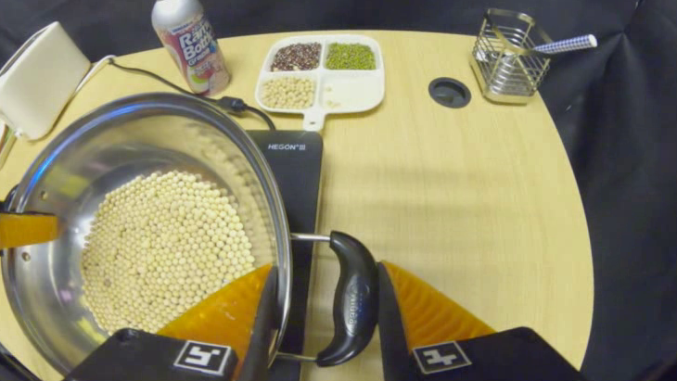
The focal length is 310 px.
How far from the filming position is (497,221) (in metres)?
0.26

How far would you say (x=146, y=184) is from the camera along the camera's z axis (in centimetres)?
21.9

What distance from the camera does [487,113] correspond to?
0.32m

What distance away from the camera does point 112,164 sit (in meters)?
0.21

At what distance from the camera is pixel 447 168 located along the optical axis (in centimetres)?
28.8

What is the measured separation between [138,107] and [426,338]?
22.9 cm

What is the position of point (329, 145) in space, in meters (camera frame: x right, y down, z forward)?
(-0.009, -0.053, 0.309)

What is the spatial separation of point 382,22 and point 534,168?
0.39 m

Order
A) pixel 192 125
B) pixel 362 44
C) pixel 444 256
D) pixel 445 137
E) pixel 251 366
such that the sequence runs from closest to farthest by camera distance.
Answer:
pixel 251 366, pixel 192 125, pixel 444 256, pixel 445 137, pixel 362 44

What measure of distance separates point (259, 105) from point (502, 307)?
0.36 meters

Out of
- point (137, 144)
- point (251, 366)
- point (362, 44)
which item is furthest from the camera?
point (362, 44)

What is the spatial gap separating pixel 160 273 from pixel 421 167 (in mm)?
259

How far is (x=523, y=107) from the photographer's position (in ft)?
1.03

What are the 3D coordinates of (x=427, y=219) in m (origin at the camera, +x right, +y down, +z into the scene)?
(0.082, 0.031, 0.267)

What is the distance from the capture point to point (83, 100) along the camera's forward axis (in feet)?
1.28

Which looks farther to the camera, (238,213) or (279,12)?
(279,12)

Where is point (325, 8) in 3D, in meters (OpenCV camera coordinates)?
(-0.018, -0.359, 0.435)

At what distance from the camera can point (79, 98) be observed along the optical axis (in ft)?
1.29

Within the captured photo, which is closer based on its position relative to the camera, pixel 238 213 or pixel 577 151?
pixel 238 213

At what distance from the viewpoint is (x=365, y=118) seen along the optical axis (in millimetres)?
321

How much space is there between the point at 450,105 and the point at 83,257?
43.4 centimetres

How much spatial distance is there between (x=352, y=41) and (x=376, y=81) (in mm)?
100
